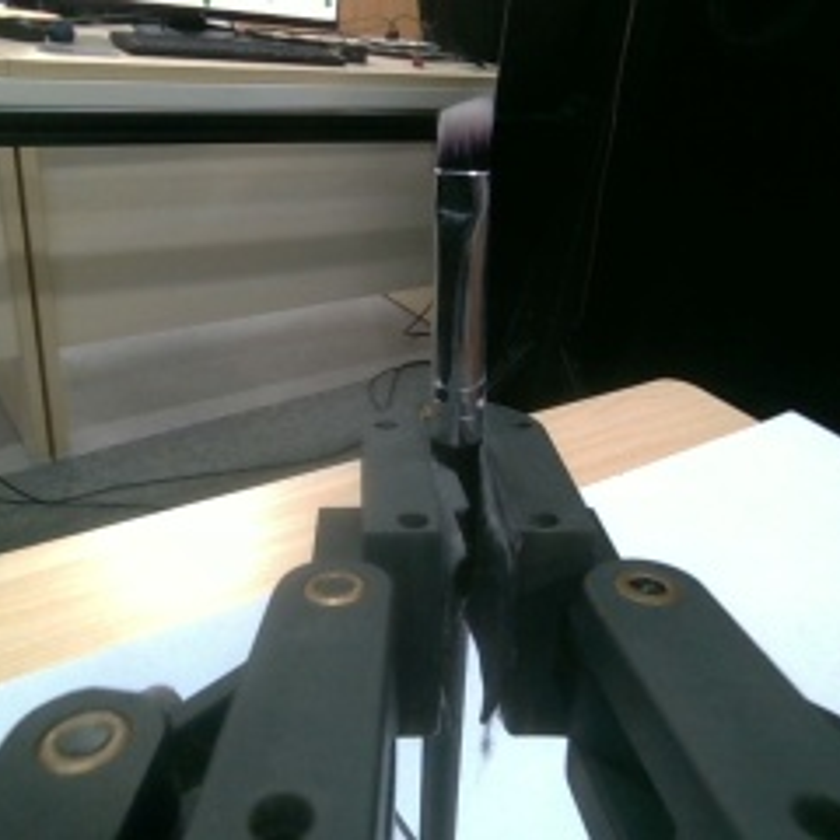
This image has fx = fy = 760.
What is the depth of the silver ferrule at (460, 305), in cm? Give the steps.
True size ~ 3.3 cm
Edge pixels: (457, 446), (463, 173)
Size in the image = sqrt((463 - 457)**2 + (446 - 173)**2) = 273 px
Distance = focal length * true size / size in the image = 760 * 3.3 / 273 = 9.2 cm
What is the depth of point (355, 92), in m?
1.34
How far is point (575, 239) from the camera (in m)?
1.41
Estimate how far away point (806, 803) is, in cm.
4.9
